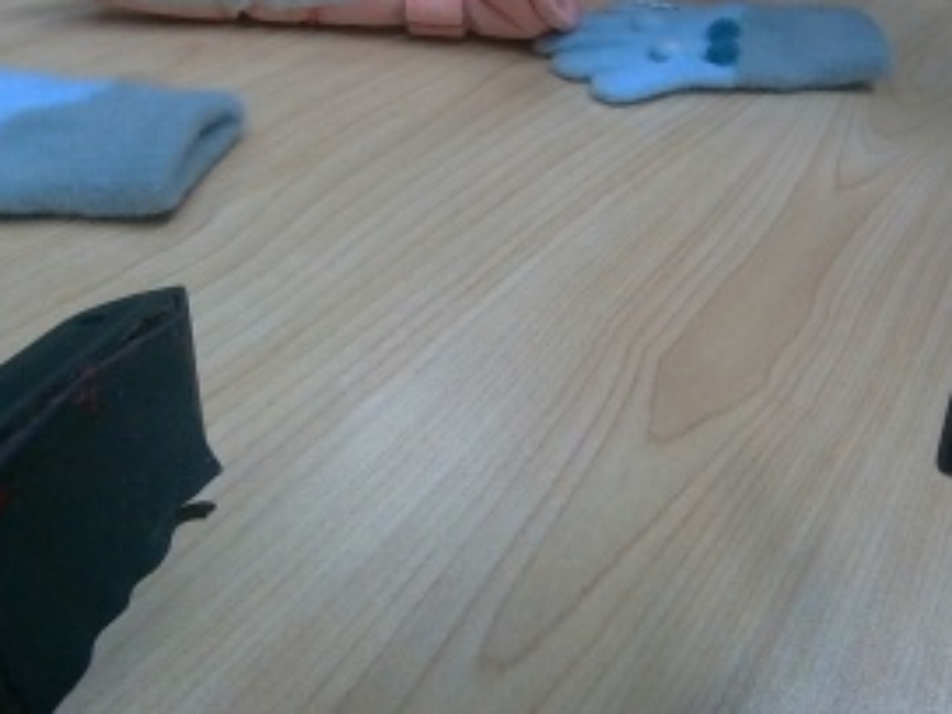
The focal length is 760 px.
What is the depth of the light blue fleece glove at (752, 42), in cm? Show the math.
Actual size ~ 12.9 cm
Endpoints: (552, 58), (880, 32)
Size in the image = sqrt((880 - 552)**2 + (58 - 32)**2) = 329 px
Depth = focal length * actual size / size in the image = 760 * 12.9 / 329 = 29.8 cm
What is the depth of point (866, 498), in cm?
15.3
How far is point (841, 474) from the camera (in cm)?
15.7
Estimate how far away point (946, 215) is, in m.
0.236
